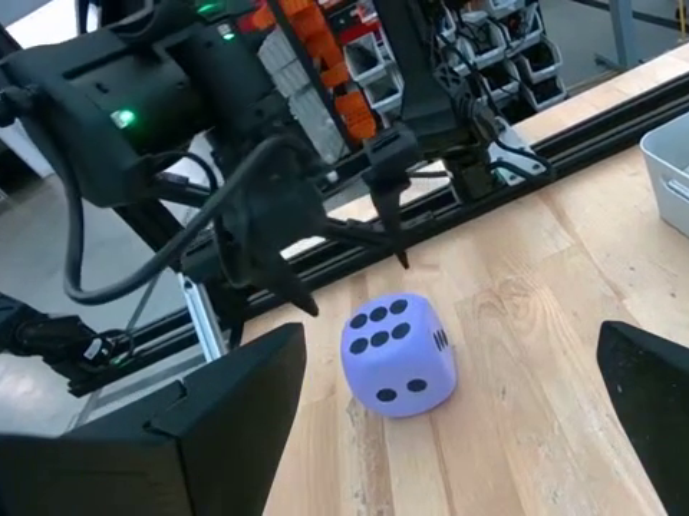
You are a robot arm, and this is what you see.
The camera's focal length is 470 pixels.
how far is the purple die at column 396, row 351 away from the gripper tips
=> 24.8 cm
